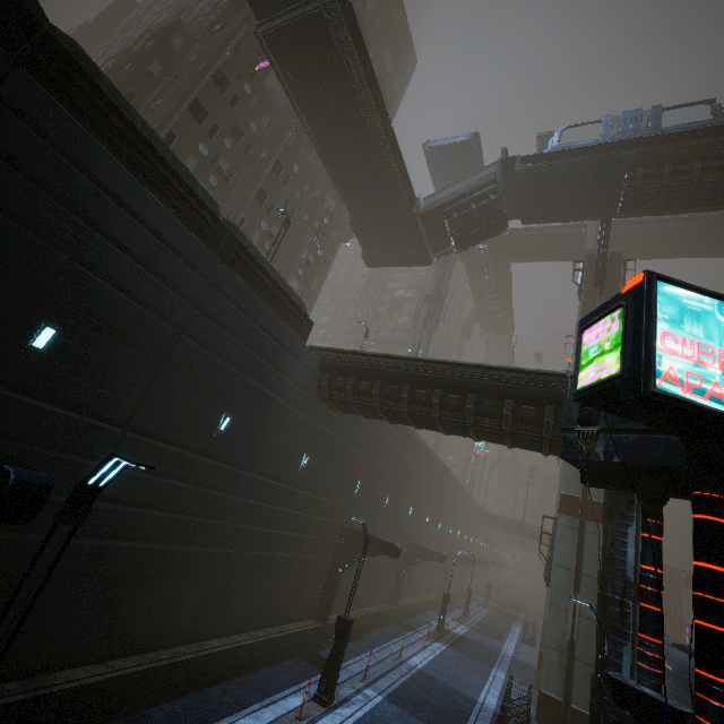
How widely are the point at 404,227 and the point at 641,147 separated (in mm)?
14927

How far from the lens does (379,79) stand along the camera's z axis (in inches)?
1490

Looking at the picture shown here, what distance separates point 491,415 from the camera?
13.5 meters

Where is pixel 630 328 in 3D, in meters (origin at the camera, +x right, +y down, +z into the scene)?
(2.93, -0.36, 3.95)

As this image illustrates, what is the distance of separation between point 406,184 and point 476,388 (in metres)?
17.6

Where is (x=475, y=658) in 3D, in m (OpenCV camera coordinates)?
(7.09, 18.52, 22.58)

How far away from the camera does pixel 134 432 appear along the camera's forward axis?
1062cm

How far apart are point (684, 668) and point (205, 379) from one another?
25.3 meters

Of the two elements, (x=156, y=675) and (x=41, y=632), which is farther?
(x=156, y=675)

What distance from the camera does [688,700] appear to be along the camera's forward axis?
43.4 ft

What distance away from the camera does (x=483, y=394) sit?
13812 millimetres

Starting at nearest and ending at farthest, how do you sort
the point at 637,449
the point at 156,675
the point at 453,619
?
1. the point at 637,449
2. the point at 156,675
3. the point at 453,619

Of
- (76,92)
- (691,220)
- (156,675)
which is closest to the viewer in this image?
(76,92)

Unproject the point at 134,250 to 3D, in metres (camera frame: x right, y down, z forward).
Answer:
(-6.10, -2.98, 9.69)

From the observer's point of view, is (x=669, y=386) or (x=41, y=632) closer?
(x=669, y=386)

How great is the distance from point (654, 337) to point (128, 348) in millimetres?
11384

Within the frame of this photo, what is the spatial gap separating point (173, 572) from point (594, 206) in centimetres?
3100

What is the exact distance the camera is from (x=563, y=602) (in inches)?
701

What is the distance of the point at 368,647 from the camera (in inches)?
718

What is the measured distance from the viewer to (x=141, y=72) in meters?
22.5

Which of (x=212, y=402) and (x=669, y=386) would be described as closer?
(x=669, y=386)

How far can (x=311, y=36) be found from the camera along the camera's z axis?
1820cm

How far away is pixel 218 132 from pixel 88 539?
2308 centimetres
